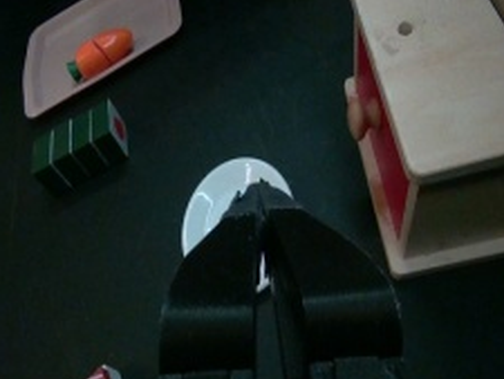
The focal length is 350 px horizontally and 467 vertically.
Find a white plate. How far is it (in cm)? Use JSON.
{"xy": [207, 205], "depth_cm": 31.9}
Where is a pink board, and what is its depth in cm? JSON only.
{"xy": [144, 1], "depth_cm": 49.6}
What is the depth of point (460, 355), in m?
0.224
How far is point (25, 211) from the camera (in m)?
0.386
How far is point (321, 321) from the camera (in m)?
0.072
